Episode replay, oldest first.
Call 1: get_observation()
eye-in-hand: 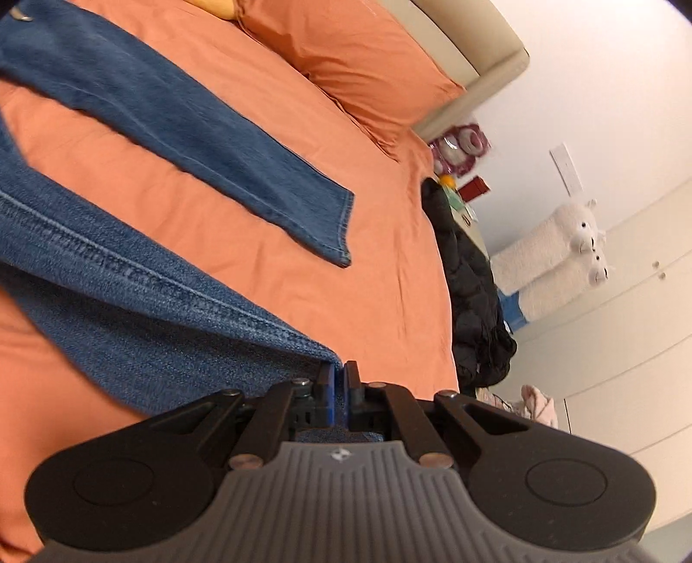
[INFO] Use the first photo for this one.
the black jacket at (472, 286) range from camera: 88 cm
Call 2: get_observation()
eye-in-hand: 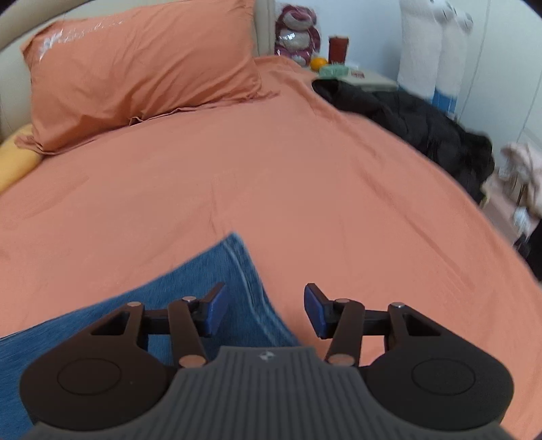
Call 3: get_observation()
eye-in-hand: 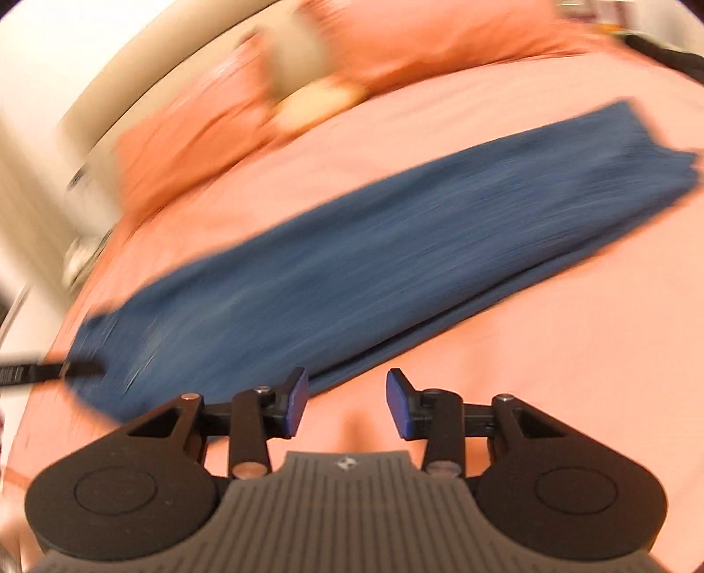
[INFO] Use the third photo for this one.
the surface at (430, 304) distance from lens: 21 cm
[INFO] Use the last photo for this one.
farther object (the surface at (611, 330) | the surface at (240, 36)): the surface at (240, 36)
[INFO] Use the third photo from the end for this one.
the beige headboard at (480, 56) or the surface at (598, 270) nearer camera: the beige headboard at (480, 56)
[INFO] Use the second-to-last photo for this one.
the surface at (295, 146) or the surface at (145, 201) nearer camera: the surface at (145, 201)
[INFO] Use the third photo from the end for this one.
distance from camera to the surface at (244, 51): 51 cm
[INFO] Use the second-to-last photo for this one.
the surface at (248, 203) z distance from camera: 31 cm
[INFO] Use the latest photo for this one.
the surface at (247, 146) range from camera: 71 cm
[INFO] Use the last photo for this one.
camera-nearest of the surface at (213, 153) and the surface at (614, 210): the surface at (614, 210)
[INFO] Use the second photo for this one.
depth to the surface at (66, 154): 40 cm
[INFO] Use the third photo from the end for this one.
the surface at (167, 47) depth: 35 cm
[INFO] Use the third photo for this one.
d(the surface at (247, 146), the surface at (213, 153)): 10 cm
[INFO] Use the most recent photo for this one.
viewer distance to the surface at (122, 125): 92 cm
